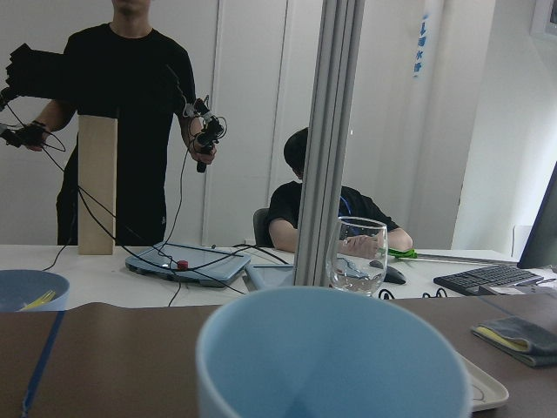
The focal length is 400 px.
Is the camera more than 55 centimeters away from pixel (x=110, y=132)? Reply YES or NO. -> YES
